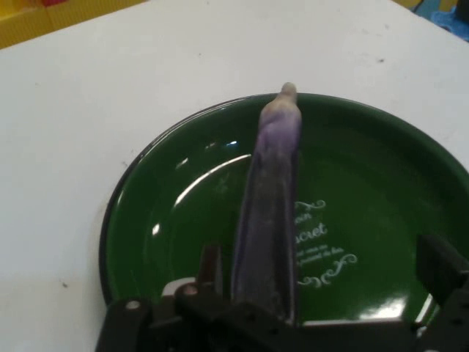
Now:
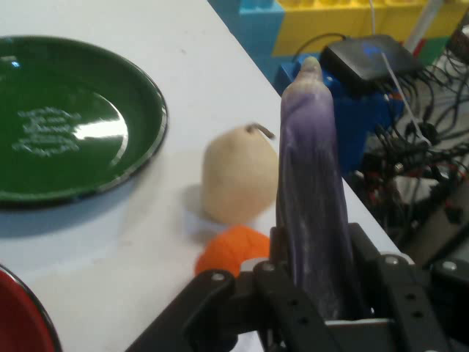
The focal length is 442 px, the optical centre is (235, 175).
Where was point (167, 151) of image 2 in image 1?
out of view
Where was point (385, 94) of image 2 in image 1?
out of view
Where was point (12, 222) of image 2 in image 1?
out of view
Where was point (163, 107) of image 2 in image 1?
[453, 161]
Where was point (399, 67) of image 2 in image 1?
out of view
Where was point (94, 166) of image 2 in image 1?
[396, 282]
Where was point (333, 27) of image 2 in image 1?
out of view
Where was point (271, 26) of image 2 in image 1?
out of view
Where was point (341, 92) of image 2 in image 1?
out of view
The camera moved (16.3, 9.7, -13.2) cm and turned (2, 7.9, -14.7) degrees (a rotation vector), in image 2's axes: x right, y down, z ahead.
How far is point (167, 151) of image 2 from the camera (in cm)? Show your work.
In image 1: out of view, so can't triangulate
Depth ≈ 43.6 cm
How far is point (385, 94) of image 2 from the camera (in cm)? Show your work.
In image 1: out of view, so can't triangulate
Depth ≈ 101.1 cm
